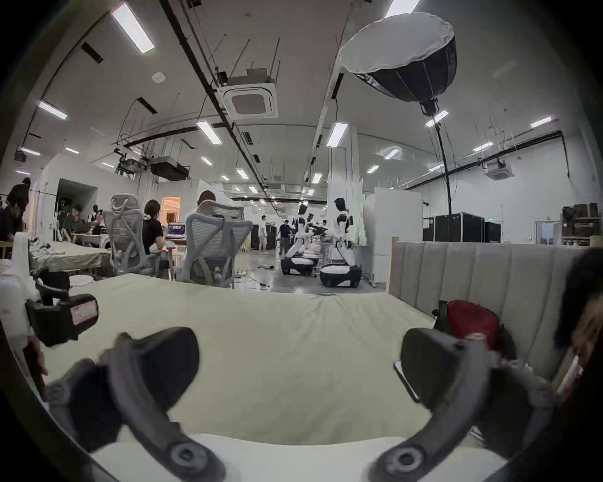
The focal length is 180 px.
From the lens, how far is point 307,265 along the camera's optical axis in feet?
12.007

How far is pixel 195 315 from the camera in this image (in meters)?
0.617

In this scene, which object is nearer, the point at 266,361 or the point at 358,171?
the point at 266,361

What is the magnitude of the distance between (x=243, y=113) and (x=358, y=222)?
3.198 meters

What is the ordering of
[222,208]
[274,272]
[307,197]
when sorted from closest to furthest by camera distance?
[222,208], [274,272], [307,197]

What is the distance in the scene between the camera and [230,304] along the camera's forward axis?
804 millimetres

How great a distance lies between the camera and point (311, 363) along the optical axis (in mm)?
420

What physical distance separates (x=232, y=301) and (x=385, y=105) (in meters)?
6.003

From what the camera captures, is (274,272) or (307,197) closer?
(274,272)

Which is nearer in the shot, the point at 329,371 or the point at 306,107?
the point at 329,371

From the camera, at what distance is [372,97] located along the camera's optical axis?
3676 mm

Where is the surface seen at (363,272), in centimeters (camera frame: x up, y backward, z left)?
(-62.6, -341.4, -123.7)

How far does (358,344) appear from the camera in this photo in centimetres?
50.9

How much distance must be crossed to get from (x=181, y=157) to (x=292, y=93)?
5.166m

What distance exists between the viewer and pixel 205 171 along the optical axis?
689.6cm

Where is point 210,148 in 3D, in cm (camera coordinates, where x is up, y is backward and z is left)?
(379.0, -608.5, 373.8)

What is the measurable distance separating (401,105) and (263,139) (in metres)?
5.125

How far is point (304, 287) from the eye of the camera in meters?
2.836

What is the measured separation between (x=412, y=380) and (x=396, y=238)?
1153 mm

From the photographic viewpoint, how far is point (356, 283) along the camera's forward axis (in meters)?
2.803

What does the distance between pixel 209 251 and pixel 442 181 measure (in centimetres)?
796.7

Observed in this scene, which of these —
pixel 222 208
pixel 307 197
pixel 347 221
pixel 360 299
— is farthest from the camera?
pixel 307 197

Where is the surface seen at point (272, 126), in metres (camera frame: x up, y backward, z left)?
(4.125, -5.506, 1.041)
